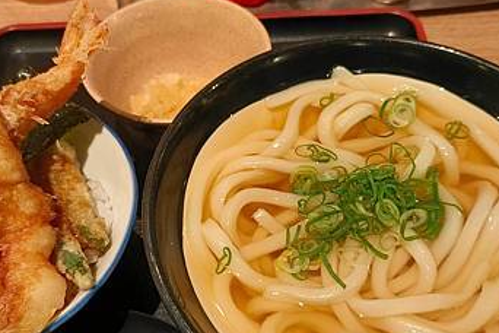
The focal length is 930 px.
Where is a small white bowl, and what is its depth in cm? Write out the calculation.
Pixel: (171, 46)
Opposite edges: (83, 79), (257, 18)
Span in the image = sqrt((257 - 83)^2 + (79 - 18)^2) = 184 px
True span: about 10.3 cm
Distance = focal length * true span / span in the image = 930 * 10.3 / 184 = 52.1 cm
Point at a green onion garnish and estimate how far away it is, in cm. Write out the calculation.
Pixel: (361, 209)
Opposite edges: (286, 237), (436, 181)
Span in the image = sqrt((436 - 286)^2 + (237 - 181)^2) = 160 px
True span: about 7.1 cm
Distance = focal length * true span / span in the image = 930 * 7.1 / 160 = 41.3 cm
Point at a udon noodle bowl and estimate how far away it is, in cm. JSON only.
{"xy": [384, 247], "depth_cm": 40.8}
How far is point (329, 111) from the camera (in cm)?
44.9
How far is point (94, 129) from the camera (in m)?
0.466
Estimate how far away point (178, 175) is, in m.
0.420
